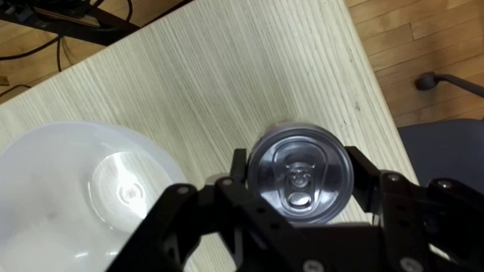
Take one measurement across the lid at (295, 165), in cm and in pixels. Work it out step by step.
True size ≈ 5.7 cm
Endpoints: (261, 138), (345, 205)
Size in pixels = sqrt((345 - 261)^2 + (205 - 138)^2) = 107 px
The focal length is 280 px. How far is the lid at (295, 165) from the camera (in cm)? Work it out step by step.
Distance from the camera = focal length * true size / size in pixels = 280 * 5.7 / 107 = 14.9 cm
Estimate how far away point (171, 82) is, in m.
0.310
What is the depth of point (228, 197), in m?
0.106
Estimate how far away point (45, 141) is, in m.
0.265
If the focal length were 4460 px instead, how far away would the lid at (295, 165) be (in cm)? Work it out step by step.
Distance from the camera = focal length * true size / size in pixels = 4460 * 5.7 / 107 = 237.6 cm
